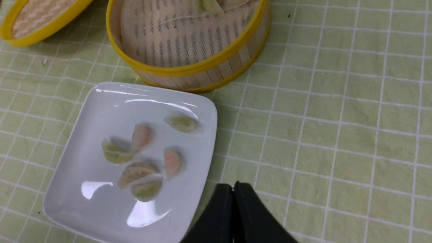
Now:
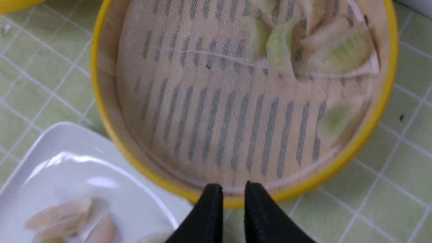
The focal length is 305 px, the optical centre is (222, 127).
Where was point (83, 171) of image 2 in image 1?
[118, 109]
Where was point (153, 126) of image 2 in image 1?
[153, 64]
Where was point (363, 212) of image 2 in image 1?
[286, 65]
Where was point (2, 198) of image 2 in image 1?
[69, 141]
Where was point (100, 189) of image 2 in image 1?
[131, 114]
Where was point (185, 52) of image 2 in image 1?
[159, 25]
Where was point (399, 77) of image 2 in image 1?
out of view
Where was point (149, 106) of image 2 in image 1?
[147, 55]
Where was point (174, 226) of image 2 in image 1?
[183, 113]
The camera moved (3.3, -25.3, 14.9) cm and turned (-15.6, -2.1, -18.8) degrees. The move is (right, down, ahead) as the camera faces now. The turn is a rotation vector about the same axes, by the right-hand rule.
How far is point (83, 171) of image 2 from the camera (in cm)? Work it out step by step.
Same point in image 1: (118, 109)
Lens distortion: small
Corrected for the turn = (118, 109) rotated by (15.6, 2.1, 18.8) degrees = (149, -9)
Shift in y = -9 − 171 = -180 px
Pixels from centre = -9 − 127 = -136 px
Depth = (focal length × move down − pixels from centre × move ahead) / shift = (305 × (-25.3) − (-136) × 14.9) / (-180) = (-7716.5 − (-2026.4)) / (-180) = -5690.1 / (-180) = 31.6 cm
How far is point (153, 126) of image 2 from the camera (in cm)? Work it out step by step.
Same point in image 1: (153, 64)
Lens distortion: small
Corrected for the turn = (153, 64) rotated by (15.6, 2.1, 18.8) degrees = (198, -48)
Shift in y = -48 − 126 = -174 px
Pixels from centre = -48 − 127 = -175 px
Depth = (focal length × move down − pixels from centre × move ahead) / shift = (305 × (-25.3) − (-175) × 14.9) / (-174) = (-7716.5 − (-2607.5)) / (-174) = -5109 / (-174) = 29.4 cm
